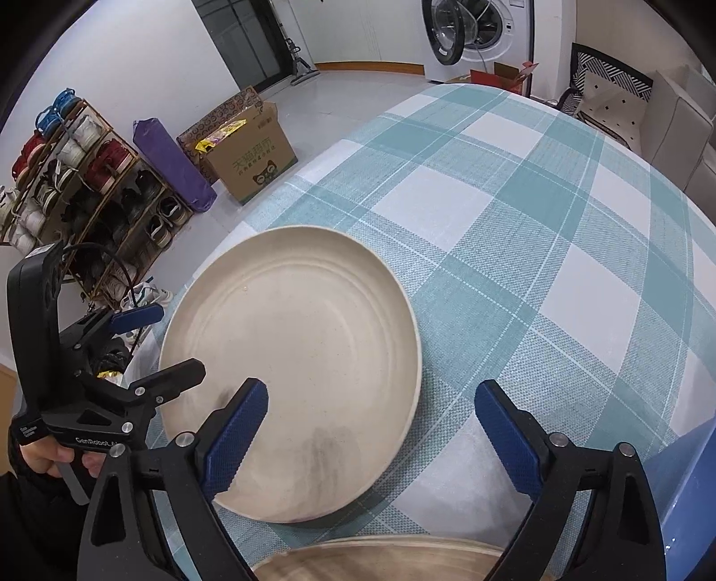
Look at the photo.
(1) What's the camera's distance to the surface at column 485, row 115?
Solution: approx. 24.9 cm
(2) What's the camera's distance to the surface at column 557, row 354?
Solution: approx. 14.0 cm
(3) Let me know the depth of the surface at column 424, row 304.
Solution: approx. 17.1 cm
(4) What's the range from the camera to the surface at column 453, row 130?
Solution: approx. 24.2 cm
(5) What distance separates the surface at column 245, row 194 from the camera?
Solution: approx. 95.1 cm
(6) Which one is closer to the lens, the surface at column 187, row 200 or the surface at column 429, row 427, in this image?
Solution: the surface at column 429, row 427
